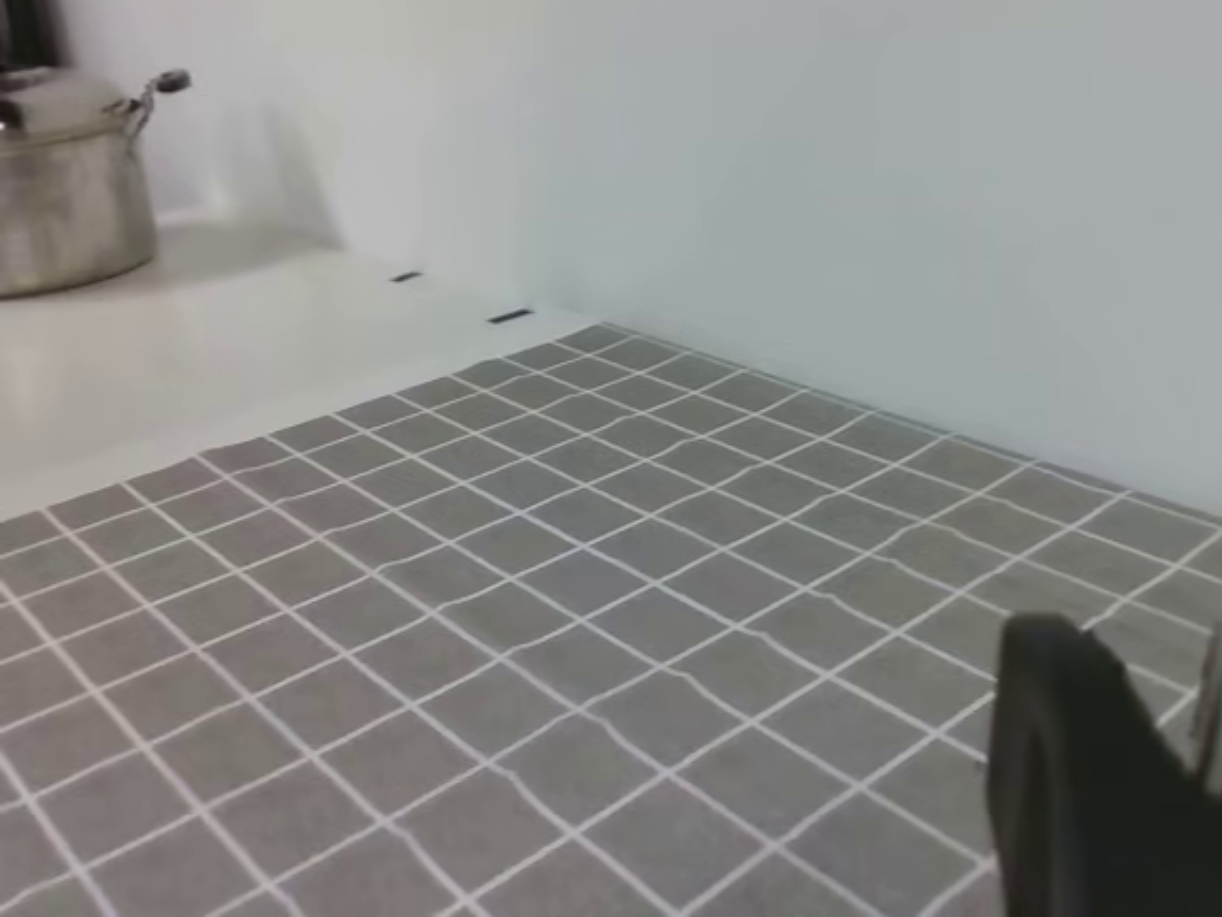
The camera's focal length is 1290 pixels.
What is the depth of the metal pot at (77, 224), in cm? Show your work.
Physical size: about 17.3 cm
Edge pixels: (94, 77), (94, 280)
Apparent size = 280 - 77 = 203 px
Distance = focal length * physical size / apparent size = 1290 * 17.3 / 203 = 109.9 cm
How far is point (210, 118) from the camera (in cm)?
125.1
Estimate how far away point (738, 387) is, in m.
0.734
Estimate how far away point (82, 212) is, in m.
1.052
